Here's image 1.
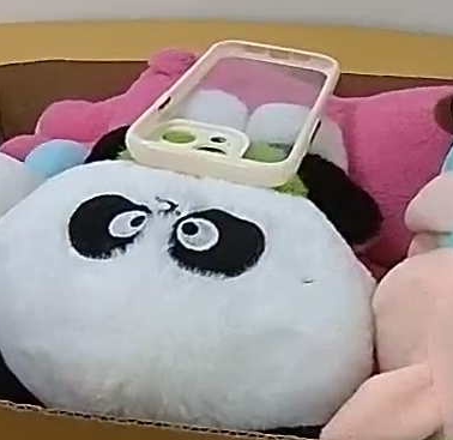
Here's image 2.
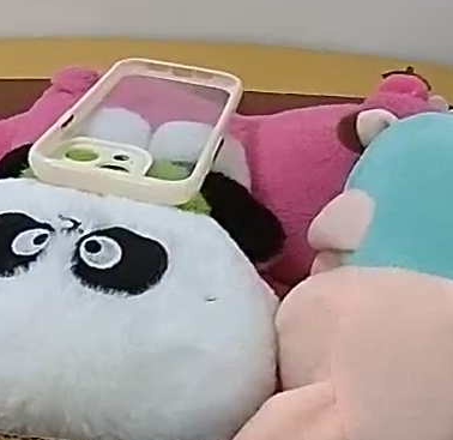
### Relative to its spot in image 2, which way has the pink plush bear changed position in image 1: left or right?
Right

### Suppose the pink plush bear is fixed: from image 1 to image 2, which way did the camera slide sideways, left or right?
Right

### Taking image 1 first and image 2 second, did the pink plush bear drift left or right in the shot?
Left

